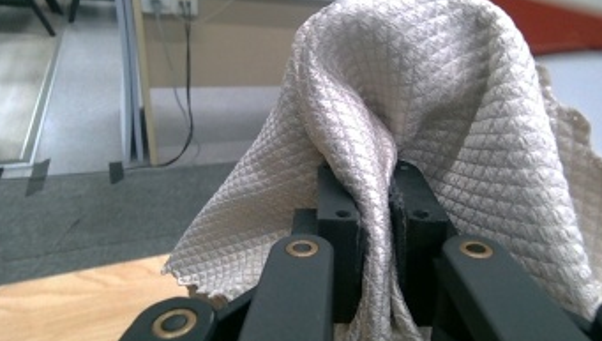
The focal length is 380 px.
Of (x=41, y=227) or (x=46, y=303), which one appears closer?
(x=46, y=303)

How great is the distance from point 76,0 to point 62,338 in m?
3.219

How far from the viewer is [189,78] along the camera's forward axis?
4.681 feet

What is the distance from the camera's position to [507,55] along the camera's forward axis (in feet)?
0.298

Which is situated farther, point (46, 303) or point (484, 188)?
point (46, 303)

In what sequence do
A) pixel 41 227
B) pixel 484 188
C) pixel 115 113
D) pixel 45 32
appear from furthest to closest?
1. pixel 45 32
2. pixel 115 113
3. pixel 41 227
4. pixel 484 188

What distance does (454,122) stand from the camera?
0.101 m

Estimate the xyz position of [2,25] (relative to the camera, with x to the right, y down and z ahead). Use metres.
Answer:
(-1.930, -0.939, 2.626)

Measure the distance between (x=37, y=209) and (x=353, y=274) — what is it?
4.917ft

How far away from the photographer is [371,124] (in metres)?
0.098

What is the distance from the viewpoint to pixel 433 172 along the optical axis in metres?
0.106

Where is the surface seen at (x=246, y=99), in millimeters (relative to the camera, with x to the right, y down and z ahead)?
(-298, -390, 2155)

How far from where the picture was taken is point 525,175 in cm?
8.6

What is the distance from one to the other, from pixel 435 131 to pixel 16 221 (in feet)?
4.843

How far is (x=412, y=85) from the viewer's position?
0.311 feet

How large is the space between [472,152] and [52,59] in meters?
2.719

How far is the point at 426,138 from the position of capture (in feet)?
0.348

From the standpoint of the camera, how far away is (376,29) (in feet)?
0.301

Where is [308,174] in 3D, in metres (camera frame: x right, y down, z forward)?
(0.002, 0.001, 0.106)

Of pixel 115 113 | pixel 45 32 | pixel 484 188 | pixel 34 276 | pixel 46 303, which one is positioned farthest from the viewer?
pixel 45 32

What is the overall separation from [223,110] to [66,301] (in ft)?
5.788

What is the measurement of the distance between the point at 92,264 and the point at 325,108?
4.071 feet

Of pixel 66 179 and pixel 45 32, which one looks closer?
pixel 66 179
